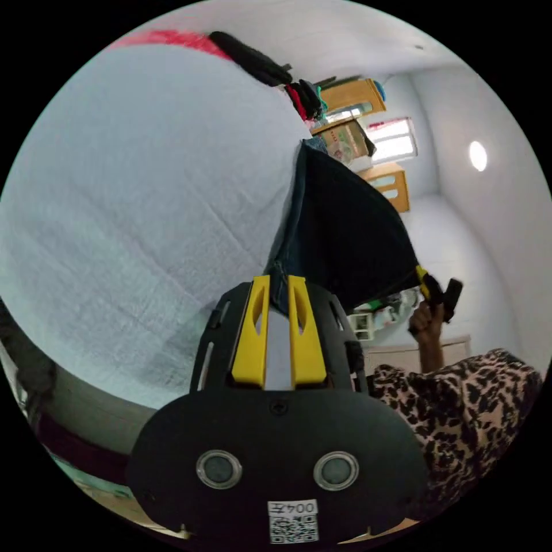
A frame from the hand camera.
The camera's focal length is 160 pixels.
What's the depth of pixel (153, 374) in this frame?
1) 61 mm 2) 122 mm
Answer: 2) 122 mm
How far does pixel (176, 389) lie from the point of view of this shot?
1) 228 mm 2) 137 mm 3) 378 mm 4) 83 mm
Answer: 2) 137 mm
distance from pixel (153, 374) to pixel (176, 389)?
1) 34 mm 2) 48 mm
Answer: 1) 34 mm
